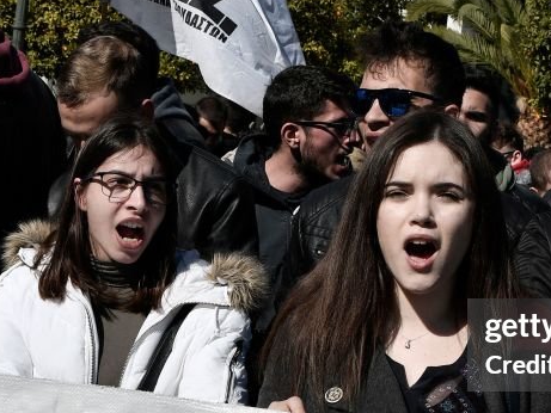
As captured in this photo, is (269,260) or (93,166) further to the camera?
(269,260)

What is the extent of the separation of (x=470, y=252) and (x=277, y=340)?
1.46 feet

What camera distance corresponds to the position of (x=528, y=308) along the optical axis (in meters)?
3.08

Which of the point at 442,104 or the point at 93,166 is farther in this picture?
the point at 442,104

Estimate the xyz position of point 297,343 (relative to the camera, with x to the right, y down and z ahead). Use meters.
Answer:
(0.04, 0.28, 3.08)

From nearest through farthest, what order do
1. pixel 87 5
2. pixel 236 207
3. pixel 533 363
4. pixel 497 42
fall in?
pixel 533 363
pixel 236 207
pixel 87 5
pixel 497 42

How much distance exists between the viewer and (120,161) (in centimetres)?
348

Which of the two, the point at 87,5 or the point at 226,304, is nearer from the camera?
the point at 226,304

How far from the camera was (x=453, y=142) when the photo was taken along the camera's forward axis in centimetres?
314

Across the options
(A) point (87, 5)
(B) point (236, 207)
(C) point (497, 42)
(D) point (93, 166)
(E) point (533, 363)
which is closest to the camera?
(E) point (533, 363)

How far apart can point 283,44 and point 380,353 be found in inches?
117

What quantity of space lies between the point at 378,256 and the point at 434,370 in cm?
28

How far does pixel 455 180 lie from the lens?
10.2ft

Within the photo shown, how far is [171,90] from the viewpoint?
17.5ft

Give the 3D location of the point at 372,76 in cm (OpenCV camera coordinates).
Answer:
(30, -40, 464)

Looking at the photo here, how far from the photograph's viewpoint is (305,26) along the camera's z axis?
25511 millimetres

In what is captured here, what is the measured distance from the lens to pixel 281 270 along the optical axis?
14.4 ft

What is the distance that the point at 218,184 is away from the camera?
166 inches

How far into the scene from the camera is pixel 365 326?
3.05 metres

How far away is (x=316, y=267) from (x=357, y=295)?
6.0 inches

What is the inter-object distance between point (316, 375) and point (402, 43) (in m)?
1.84

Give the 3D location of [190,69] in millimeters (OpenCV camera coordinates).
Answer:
(-1266, -2047, 22436)

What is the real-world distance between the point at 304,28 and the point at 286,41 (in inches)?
776
